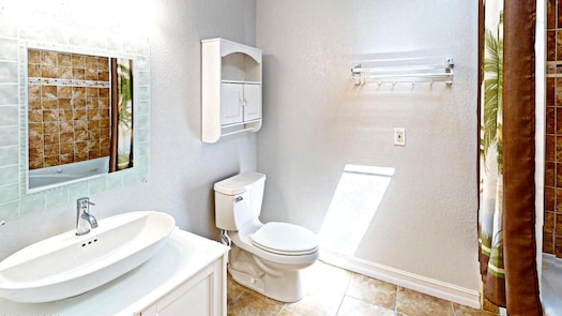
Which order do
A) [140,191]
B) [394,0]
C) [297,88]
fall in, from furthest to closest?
1. [297,88]
2. [394,0]
3. [140,191]

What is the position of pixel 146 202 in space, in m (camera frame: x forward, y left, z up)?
(1.67, 0.76, -0.25)

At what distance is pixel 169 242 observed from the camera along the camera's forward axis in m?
1.45

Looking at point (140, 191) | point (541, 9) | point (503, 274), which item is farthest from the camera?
point (140, 191)

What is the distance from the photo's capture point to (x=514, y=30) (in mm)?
1067

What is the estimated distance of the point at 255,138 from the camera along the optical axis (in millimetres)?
2615

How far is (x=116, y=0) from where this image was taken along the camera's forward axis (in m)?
1.41

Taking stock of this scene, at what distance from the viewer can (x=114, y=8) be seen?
1407 millimetres

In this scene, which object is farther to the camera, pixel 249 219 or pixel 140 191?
pixel 249 219

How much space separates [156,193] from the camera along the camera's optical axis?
1.74 meters

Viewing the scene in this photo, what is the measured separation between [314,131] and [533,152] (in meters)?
1.45

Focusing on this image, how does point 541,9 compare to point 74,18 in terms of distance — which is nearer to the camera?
point 541,9

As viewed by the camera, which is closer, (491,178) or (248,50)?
(491,178)

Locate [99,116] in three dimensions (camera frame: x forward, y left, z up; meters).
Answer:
(1.41, 0.88, 0.20)

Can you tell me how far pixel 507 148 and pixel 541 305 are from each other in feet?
1.90

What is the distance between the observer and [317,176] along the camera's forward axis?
239cm

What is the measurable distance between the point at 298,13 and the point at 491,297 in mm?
2142

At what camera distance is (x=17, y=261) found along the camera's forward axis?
1.04 meters

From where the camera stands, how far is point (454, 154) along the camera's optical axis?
75.1 inches

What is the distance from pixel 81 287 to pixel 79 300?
93mm

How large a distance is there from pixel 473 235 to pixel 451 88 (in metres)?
0.93

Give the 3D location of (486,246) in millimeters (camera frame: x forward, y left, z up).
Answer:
(1408, -945, -406)

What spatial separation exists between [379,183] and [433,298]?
0.82 metres
